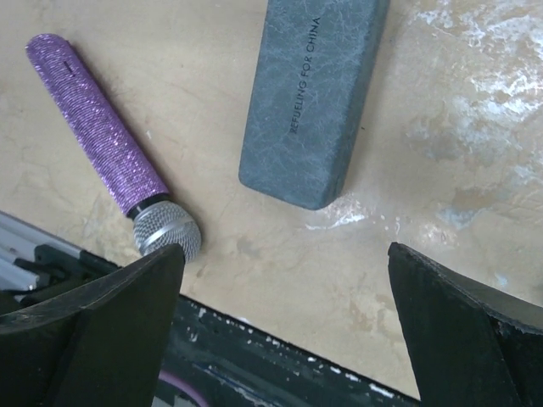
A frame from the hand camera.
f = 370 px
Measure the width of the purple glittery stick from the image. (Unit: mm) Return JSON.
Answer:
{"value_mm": 38}
